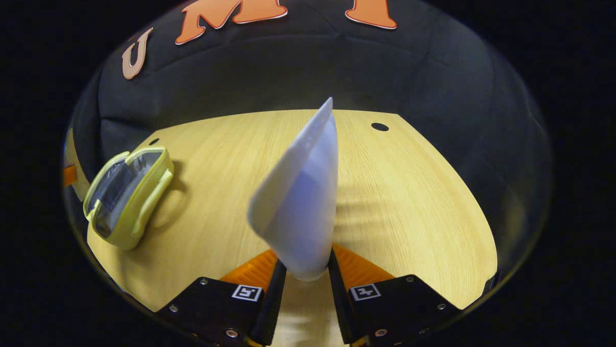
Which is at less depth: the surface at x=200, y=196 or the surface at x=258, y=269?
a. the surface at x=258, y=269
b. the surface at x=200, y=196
a
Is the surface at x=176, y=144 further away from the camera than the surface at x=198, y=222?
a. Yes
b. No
a
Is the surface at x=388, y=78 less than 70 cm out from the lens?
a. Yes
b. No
a
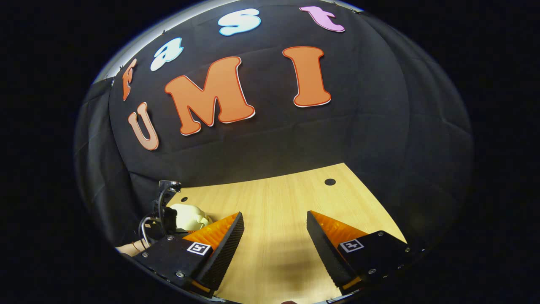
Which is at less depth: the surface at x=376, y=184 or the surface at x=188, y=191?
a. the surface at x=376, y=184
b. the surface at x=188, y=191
a
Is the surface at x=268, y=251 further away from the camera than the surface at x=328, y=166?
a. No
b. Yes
a
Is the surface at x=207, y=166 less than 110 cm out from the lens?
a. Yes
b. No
a
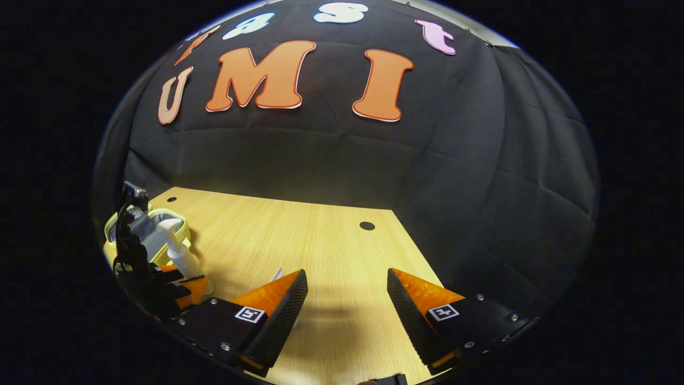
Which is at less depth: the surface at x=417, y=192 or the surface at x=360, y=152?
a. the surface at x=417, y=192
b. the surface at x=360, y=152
b
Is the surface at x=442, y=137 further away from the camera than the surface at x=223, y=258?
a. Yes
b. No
a
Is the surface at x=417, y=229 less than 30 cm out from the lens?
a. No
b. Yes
a
